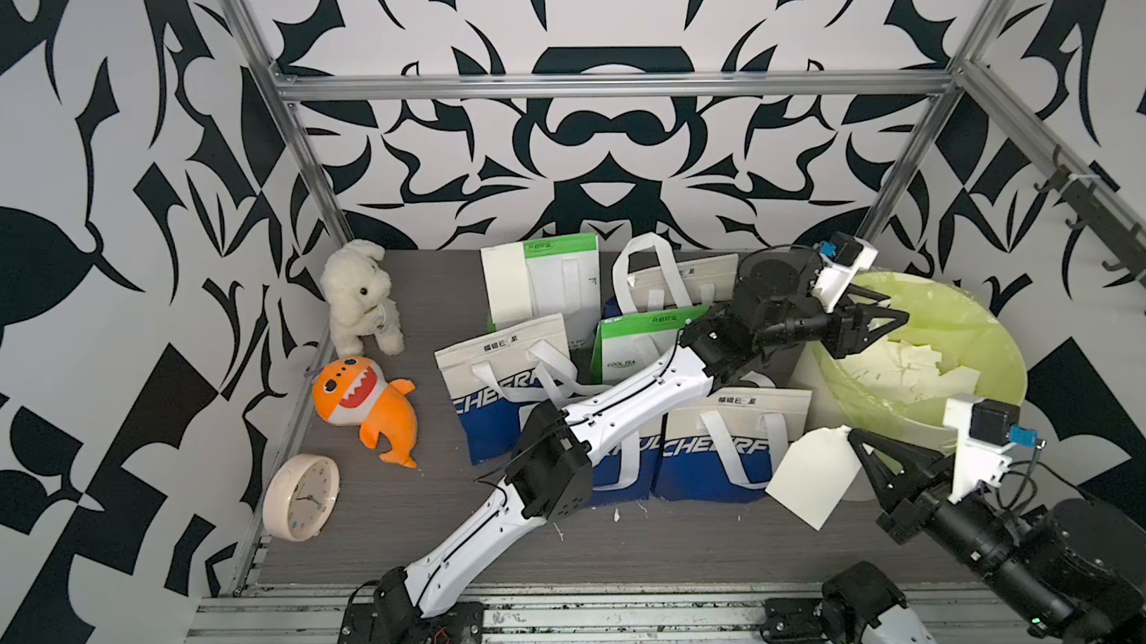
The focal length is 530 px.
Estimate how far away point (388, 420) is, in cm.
91.3
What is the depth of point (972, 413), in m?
0.456
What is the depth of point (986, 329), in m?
0.745
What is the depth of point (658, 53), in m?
0.935
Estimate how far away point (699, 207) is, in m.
1.199
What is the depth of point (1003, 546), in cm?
44.0
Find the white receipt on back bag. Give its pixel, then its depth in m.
(505, 267), 0.901 m
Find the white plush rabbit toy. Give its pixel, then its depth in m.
(355, 286), 0.925 m
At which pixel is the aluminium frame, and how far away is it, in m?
(961, 79), 0.926 m
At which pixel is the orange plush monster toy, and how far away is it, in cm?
(348, 391), 90.4 cm
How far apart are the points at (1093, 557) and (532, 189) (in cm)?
101.4
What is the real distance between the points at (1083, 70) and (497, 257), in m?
0.879
